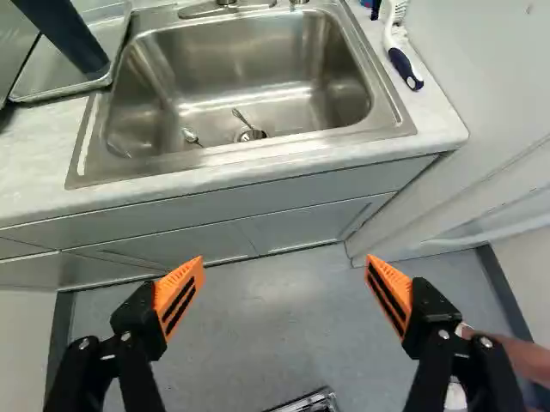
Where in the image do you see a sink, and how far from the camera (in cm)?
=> x=245, y=69, 62.6 cm
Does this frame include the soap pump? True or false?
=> False.
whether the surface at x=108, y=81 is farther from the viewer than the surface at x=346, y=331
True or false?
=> False.
